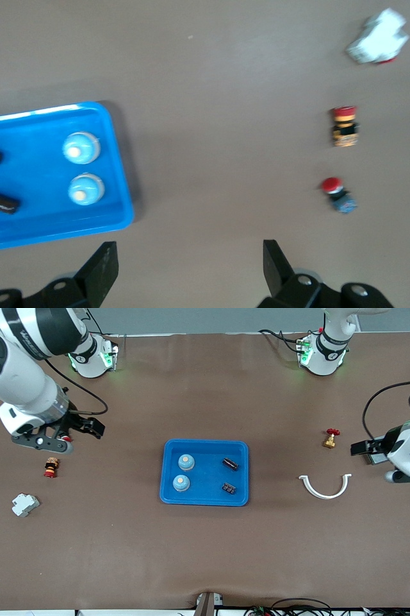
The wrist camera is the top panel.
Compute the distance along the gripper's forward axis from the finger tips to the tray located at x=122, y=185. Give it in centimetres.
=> about 32.4 centimetres
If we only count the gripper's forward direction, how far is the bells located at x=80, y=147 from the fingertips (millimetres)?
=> about 306 millimetres
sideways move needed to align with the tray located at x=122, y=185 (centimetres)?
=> 15.3 centimetres to the left
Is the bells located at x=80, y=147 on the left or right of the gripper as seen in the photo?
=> left
